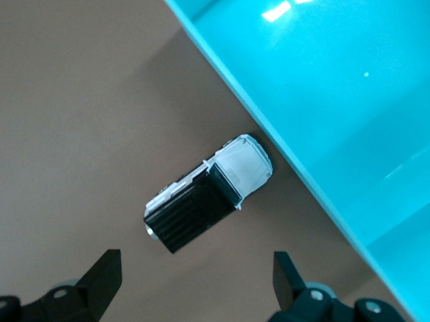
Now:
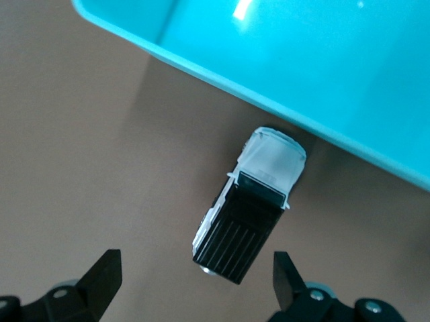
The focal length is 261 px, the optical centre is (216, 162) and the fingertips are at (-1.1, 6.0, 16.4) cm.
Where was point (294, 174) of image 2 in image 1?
[256, 184]
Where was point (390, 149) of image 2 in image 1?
[337, 197]
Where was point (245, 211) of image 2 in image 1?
[205, 197]
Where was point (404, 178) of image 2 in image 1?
[337, 225]
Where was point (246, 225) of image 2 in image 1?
[200, 209]
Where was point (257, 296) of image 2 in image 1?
[181, 270]
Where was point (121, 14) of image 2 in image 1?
out of view
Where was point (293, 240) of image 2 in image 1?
[231, 236]
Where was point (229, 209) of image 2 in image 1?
[192, 190]
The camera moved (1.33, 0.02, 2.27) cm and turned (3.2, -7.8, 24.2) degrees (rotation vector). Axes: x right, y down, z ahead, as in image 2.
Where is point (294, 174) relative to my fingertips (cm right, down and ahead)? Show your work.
In image 1: (256, 184)
Lens distortion: small
With the camera's turn undone = (256, 184) rotated by (-3.2, 7.8, -24.2) degrees = (301, 173)
Disparity in x = 301 - 294 = 7 px, too small to triangulate
Depth ≈ 21.1 cm
Right of the camera = (x - centre x) × depth / focal length = (294 - 216) × 21.1 / 261 = 6.3 cm
Down from the camera = (y - centre y) × depth / focal length = (174 - 162) × 21.1 / 261 = 1.0 cm
Offset = (right, down, depth) - fingertips = (6.3, 1.0, 21.1) - (-1.1, 6.0, 16.4) = (7.4, -5.0, 4.7) cm
Between the fingers? no
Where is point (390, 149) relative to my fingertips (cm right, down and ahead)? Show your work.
In image 1: (337, 197)
Lens distortion: small
With the camera's turn undone = (337, 197) rotated by (-3.2, 7.8, -24.2) degrees = (390, 150)
Disparity in y = 150 - 149 = 1 px, too small to triangulate
Depth ≈ 23.1 cm
Right of the camera ≈ 15.6 cm
Down from the camera ≈ -1.2 cm
Offset = (right, down, depth) - fingertips = (15.6, -1.2, 23.1) - (-1.1, 6.0, 16.4) = (16.7, -7.2, 6.7) cm
Between the fingers? no
